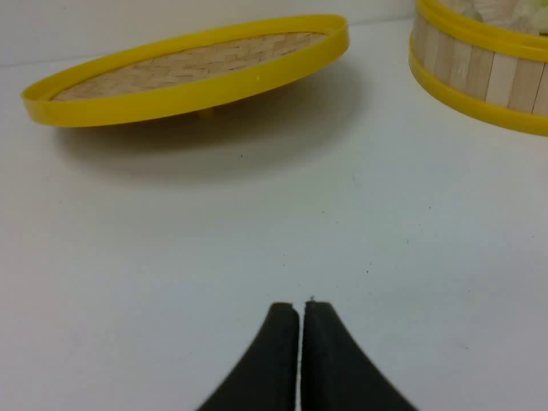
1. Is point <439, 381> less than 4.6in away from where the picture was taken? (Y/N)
N
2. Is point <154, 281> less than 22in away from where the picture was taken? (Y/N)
Y
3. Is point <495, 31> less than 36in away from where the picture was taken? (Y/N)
Y
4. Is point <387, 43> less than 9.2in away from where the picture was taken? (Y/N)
N
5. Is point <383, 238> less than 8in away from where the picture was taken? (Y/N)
N
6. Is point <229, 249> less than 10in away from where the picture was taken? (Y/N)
N
